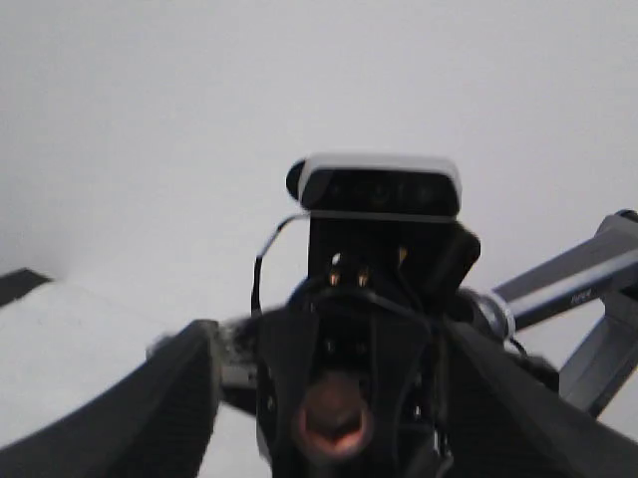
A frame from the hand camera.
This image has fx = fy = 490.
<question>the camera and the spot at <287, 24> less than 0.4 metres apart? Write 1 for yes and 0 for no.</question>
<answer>0</answer>
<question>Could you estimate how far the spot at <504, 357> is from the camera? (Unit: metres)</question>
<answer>~0.098 metres</answer>
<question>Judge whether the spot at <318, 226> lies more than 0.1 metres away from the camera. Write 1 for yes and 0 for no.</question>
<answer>1</answer>
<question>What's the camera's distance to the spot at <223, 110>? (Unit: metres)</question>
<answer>~0.682 metres</answer>
